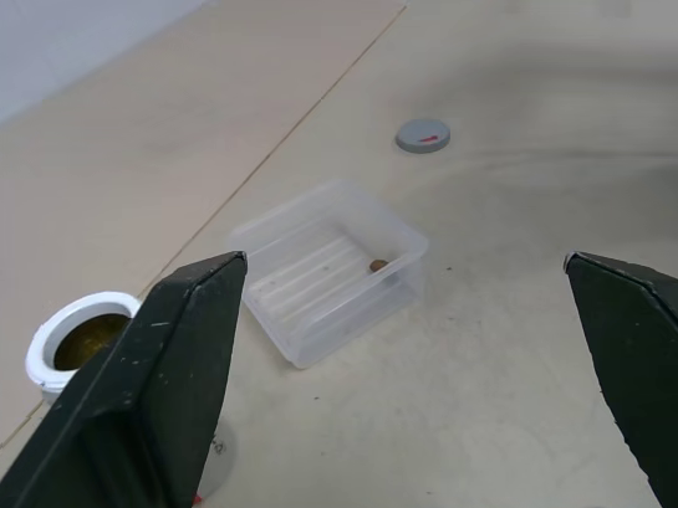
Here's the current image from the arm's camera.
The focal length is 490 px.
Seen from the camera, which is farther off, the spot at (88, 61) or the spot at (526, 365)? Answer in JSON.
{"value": "spot at (88, 61)"}
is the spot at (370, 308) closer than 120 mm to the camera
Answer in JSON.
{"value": false}
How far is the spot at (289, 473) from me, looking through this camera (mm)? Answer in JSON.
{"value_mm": 226}
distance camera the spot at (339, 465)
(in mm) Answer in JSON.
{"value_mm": 225}
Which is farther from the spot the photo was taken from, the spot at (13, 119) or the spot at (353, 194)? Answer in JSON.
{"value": "spot at (13, 119)"}
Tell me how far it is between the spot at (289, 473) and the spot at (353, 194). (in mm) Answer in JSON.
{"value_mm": 206}
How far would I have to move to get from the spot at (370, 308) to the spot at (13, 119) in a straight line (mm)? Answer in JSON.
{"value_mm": 545}
